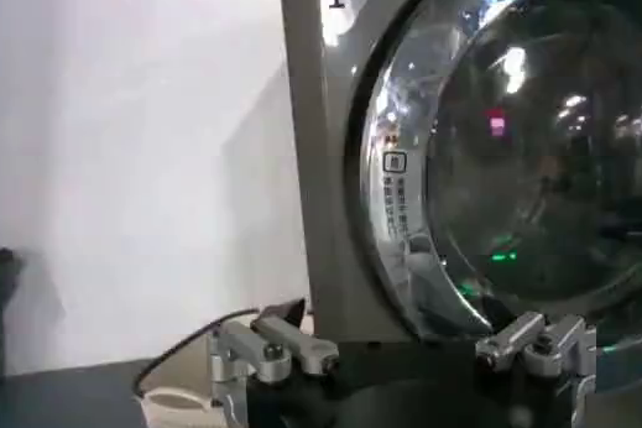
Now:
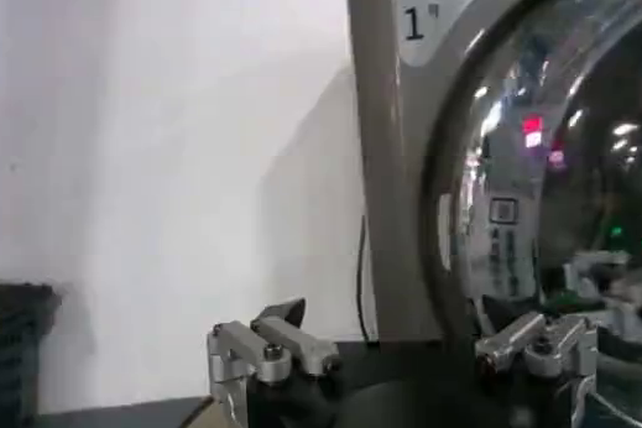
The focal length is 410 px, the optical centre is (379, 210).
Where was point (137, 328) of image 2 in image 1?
[103, 291]
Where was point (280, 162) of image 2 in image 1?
[242, 129]
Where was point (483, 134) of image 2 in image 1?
[379, 96]
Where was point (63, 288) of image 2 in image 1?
[25, 252]
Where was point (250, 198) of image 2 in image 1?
[213, 164]
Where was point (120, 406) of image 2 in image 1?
[89, 365]
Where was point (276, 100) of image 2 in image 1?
[237, 66]
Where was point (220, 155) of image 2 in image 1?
[182, 121]
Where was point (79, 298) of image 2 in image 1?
[43, 262]
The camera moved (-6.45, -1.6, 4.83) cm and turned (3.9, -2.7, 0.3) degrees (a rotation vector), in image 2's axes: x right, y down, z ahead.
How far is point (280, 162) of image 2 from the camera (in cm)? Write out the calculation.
Same point in image 1: (242, 129)
Lens distortion: small
With the camera's turn undone = (242, 129) rotated by (-3.9, 2.7, -0.3) degrees = (264, 159)
Shift in x = 264 - 280 = -16 px
Pixels from centre = 264 - 379 = -115 px
Depth = (focal length · move right - pixels from centre · move ahead) / shift = (410 · (-6.45) - (-115) · 4.83) / (-16) = (-2644.5 - (-555.45)) / (-16) = -2089.05 / (-16) = 130.6 cm
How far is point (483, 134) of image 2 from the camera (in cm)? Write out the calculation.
Same point in image 1: (379, 96)
Lens distortion: small
With the camera's turn undone = (379, 96) rotated by (-3.9, 2.7, -0.3) degrees = (398, 125)
Shift in x = 398 - 483 = -85 px
Pixels from centre = 398 - 379 = 19 px
Depth = (focal length · move right - pixels from centre · move ahead) / shift = (410 · (-6.45) - 19 · 4.83) / (-85) = (-2644.5 - 91.77) / (-85) = -2736.27 / (-85) = 32.2 cm
